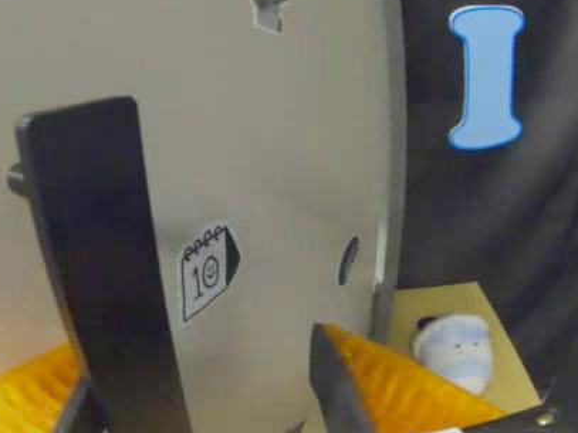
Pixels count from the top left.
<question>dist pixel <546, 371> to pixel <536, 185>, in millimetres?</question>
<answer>about 818 mm</answer>
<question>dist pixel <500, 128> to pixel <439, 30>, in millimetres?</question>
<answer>about 279 mm</answer>
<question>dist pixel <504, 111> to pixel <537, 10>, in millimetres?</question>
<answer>about 269 mm</answer>
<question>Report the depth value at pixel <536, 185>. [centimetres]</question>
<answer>about 100.0 cm</answer>
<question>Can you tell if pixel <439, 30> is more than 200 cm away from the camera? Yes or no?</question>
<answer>no</answer>
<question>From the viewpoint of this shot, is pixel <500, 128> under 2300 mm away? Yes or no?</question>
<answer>yes</answer>
